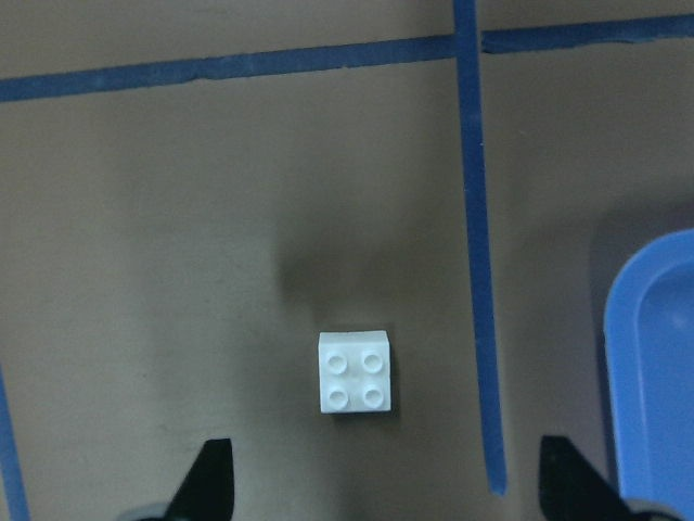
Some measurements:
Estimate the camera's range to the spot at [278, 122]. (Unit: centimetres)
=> 22.5
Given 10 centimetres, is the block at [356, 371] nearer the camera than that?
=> no
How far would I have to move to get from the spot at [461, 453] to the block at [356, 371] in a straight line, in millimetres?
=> 70
